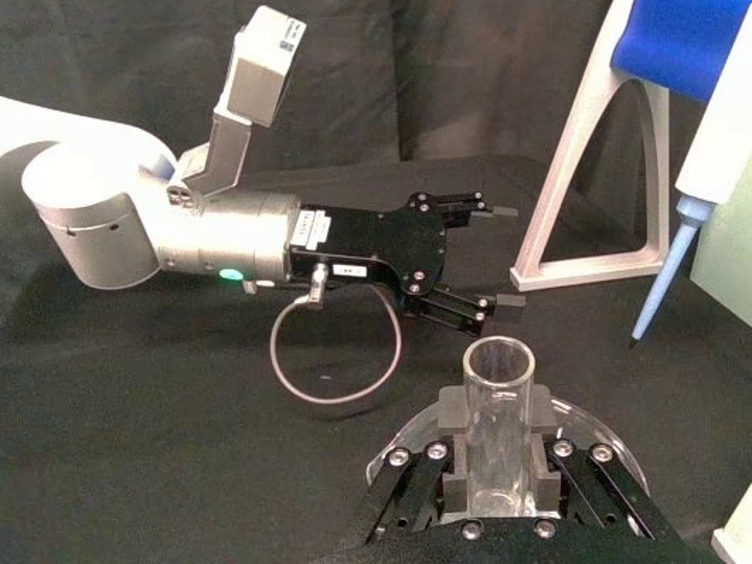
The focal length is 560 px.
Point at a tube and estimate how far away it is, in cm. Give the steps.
Position in the image: (499, 364)
Endpoints: (466, 426), (530, 426)
Size in the image = 530 - 466 = 64 px
Physical size ≈ 1.6 cm
Depth = focal length × physical size / size in the image = 560 × 1.6 / 64 = 14.0 cm
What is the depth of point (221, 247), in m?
0.334
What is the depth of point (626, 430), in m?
0.382
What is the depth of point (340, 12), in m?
0.683
